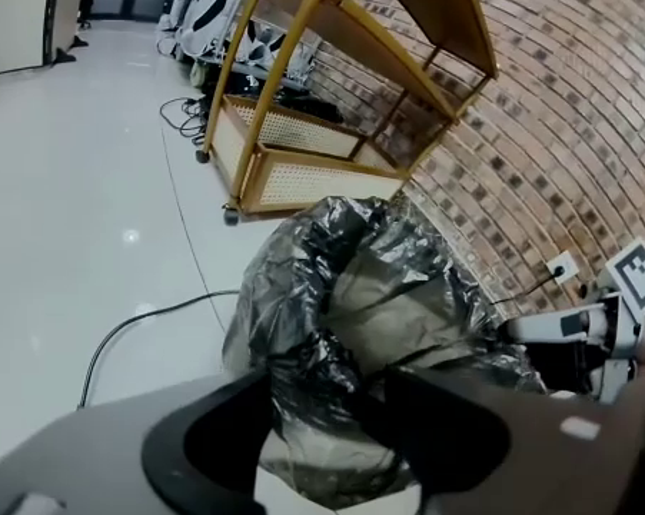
Prompt: How far from the camera would you say pixel (x=205, y=334) is?
a) 517 millimeters
b) 305 millimeters
c) 878 millimeters
d) 179 millimeters
Response: b)

Prompt: the depth at pixel (x=140, y=266)?
a) 871 millimeters
b) 519 millimeters
c) 309 millimeters
d) 1462 millimeters
Response: c)

Prompt: What's the distance to pixel (x=145, y=406) from the camera position?
a) 716 millimeters
b) 382 millimeters
c) 204 millimeters
d) 109 millimeters
Response: c)

Prompt: Which is farther out, pixel (x=346, y=182) or pixel (x=262, y=175)?
a) pixel (x=346, y=182)
b) pixel (x=262, y=175)
Response: a)

Prompt: Is it pixel (x=309, y=118) or pixel (x=183, y=379) that's farther from the camera?
a) pixel (x=309, y=118)
b) pixel (x=183, y=379)
Response: a)

Prompt: How far is it from pixel (x=140, y=266) over to pixel (x=145, y=406)?
a) 473 millimeters
b) 326 millimeters
c) 224 millimeters
Response: c)

